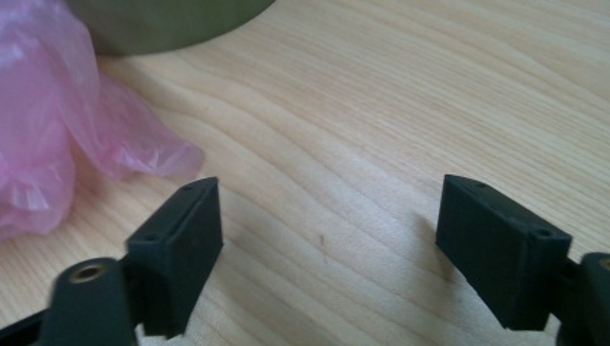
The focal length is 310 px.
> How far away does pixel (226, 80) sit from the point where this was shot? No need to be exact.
14 centimeters.
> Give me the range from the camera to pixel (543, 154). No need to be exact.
12 centimeters.
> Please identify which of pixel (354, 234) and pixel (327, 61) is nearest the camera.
Pixel (354, 234).
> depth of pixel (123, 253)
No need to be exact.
10 centimeters.
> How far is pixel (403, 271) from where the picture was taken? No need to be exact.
10 centimeters.
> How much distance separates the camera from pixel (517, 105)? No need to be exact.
13 centimeters.
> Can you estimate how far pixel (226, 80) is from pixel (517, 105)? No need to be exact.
13 centimeters.
